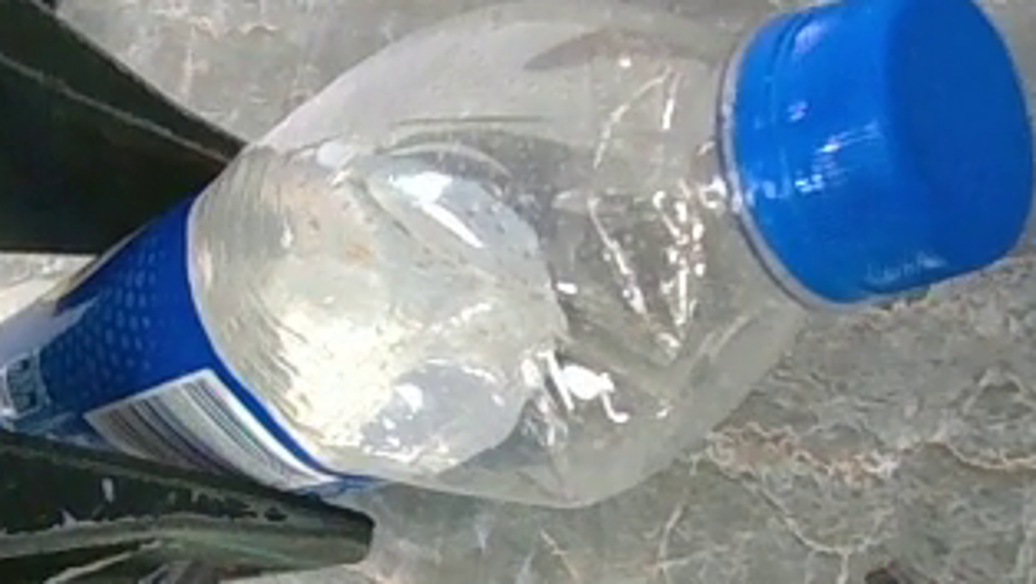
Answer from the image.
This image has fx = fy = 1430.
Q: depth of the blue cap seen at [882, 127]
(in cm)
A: ~12.4 cm
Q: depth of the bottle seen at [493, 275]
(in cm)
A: ~15.2 cm
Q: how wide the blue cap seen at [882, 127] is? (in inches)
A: ~1.1 in
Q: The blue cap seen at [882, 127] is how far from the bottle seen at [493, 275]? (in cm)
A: ~4.6 cm
